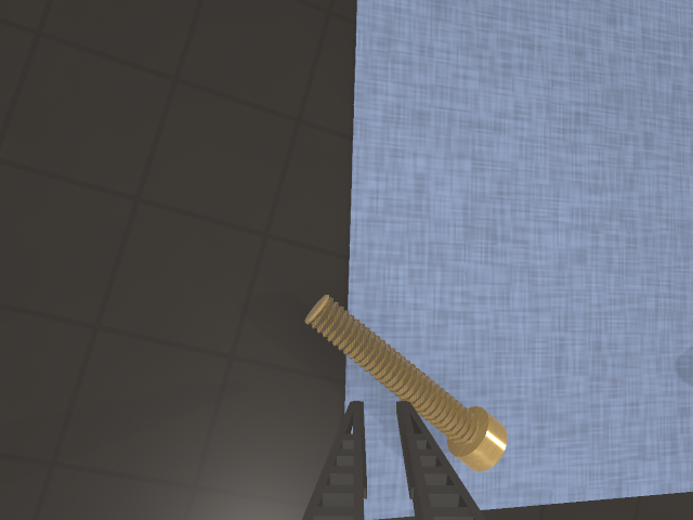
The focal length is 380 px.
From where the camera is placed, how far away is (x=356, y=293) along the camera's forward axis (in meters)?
0.179

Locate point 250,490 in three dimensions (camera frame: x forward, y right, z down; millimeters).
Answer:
(167, -42, 101)

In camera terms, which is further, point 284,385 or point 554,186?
point 554,186

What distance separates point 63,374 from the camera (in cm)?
15.6

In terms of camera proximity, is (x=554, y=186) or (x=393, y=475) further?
(x=554, y=186)

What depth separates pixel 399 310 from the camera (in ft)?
0.599

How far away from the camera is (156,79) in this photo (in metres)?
0.168

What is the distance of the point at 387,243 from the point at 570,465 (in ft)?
0.490

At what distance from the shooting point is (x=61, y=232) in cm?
15.8

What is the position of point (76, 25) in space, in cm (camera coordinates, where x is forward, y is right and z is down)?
(16.3, -11.6, -10.1)

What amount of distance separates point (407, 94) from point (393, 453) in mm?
174

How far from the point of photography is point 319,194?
17.9 cm

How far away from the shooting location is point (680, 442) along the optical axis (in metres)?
0.209

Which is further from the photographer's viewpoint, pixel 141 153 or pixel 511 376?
pixel 511 376

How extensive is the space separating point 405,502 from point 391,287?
10.1cm

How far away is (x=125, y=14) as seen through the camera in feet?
0.547

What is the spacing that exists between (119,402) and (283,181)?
4.64 inches
